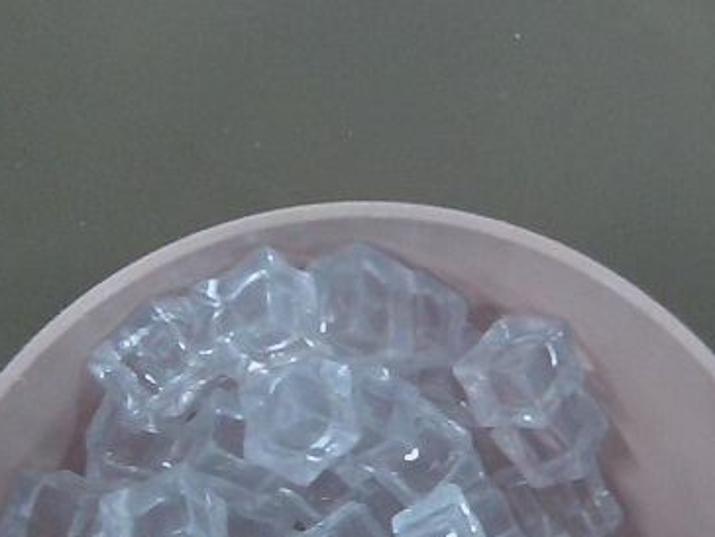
The spot at pixel x=629, y=358 — depth?
Answer: 8.8 inches
The spot at pixel x=97, y=384 — depth?
Answer: 8.4 inches
The spot at pixel x=421, y=502 — depth?
Answer: 9.0 inches
The spot at pixel x=706, y=128 — depth?
Answer: 11.7 inches
The spot at pixel x=40, y=451 — depth?
Answer: 8.4 inches
